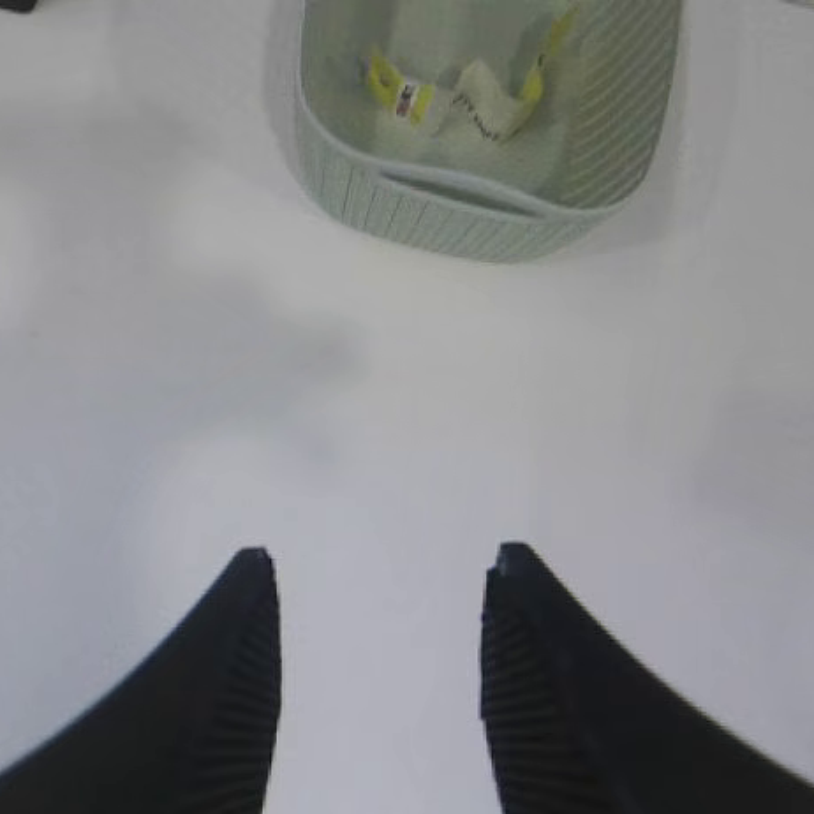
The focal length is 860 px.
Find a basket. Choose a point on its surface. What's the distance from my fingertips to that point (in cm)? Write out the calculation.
Where the fingertips would meet: at (376, 571), depth ≈ 12.1 cm
Basket: at (455, 192), depth ≈ 34.3 cm
Forward = object depth - fingertip depth = 34.3 - 12.1 = 22.2 cm
Right of the fingertips ≈ 2.9 cm
Down from the fingertips ≈ -10.4 cm
Total distance = sqrt(forward^2 + right^2 + down^2) = sqrt(22.2^2 + 2.9^2 + (-10.4)^2) = 24.7 cm
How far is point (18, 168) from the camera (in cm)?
39.4
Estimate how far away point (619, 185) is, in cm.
36.4
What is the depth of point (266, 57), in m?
0.430
